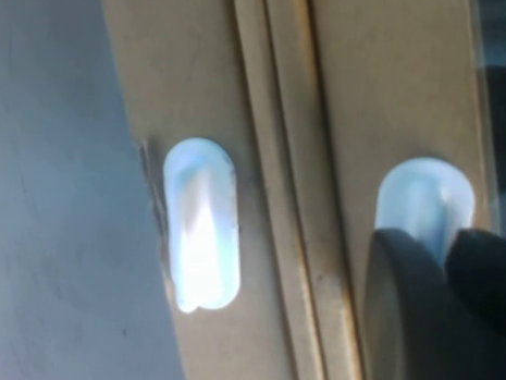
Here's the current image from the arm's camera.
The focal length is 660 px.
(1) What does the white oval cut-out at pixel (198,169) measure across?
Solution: About 0.6 inches across.
